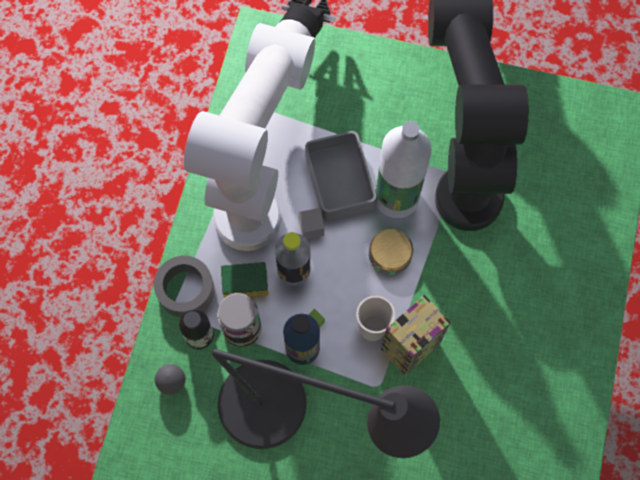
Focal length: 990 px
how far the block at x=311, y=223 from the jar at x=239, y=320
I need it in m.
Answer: roughly 0.26 metres
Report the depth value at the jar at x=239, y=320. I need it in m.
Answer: It's 1.76 metres away.
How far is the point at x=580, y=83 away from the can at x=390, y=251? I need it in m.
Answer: It comes to 0.56 metres.
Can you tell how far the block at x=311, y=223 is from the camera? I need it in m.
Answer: Looks like 1.90 metres.
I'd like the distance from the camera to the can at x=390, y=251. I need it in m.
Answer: Looks like 1.89 metres.
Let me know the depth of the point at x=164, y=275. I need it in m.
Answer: Around 1.86 metres.
